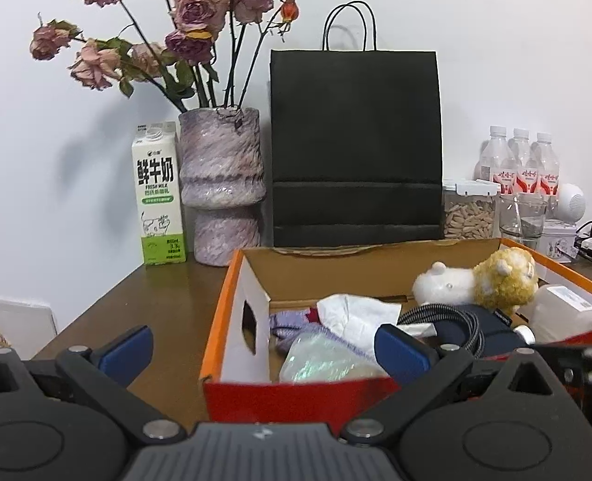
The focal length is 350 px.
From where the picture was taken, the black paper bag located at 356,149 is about 0.494 metres away.
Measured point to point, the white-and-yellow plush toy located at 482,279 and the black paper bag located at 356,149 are 0.271 metres apart.
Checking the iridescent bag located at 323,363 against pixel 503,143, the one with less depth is the iridescent bag located at 323,363.
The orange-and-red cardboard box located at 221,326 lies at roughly 0.208 metres from the camera.
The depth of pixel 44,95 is 0.577 metres.
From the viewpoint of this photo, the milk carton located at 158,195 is 0.529 metres away.
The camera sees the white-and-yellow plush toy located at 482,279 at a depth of 0.305 metres.
